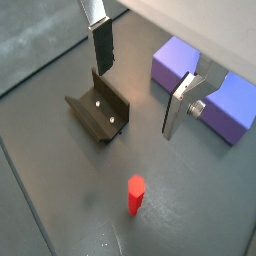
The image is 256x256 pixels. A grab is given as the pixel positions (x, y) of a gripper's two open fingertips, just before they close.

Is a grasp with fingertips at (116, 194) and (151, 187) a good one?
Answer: Yes

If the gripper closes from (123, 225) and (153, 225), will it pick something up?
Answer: No

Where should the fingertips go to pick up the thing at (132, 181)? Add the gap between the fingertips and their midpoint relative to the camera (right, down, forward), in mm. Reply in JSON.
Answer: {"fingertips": [[120, 191], [150, 199]], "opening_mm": 42, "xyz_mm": [14, 72, 220]}

